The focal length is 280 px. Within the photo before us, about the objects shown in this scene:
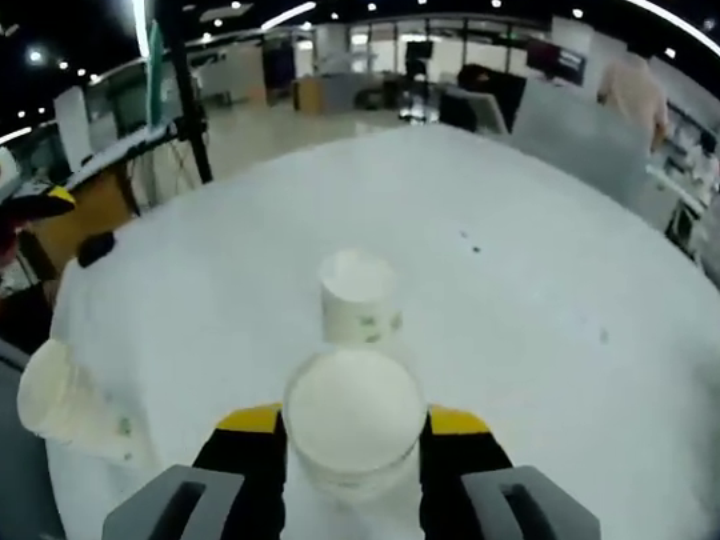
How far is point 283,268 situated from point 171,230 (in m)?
0.256

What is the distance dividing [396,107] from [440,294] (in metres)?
5.283

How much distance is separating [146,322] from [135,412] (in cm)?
11.6

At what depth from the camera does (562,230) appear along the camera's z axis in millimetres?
396

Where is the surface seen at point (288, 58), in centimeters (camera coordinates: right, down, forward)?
(-129.4, -403.5, 412.7)

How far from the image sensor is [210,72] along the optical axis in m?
3.857

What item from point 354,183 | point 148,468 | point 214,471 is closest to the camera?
point 214,471

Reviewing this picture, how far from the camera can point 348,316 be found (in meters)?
0.182

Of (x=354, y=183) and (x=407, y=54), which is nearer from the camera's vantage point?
(x=354, y=183)

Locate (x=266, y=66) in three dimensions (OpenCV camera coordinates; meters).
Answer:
(-1.727, -3.905, 4.132)

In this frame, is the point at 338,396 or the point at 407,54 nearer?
the point at 338,396

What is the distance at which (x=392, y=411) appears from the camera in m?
0.090

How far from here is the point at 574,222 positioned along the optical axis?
1.383ft

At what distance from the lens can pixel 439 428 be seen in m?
0.088

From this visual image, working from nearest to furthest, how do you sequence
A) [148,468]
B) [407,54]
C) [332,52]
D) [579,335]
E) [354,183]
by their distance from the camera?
1. [148,468]
2. [579,335]
3. [354,183]
4. [407,54]
5. [332,52]

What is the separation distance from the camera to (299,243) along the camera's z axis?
35.7 cm

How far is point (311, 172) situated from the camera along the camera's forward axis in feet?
1.771

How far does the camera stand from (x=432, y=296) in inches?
11.24

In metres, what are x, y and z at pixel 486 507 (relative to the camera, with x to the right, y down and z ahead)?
(0.030, 0.053, 0.043)

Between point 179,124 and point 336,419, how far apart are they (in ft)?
2.342

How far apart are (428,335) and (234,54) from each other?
5.928 metres

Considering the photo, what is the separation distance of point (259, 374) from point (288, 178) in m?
0.412
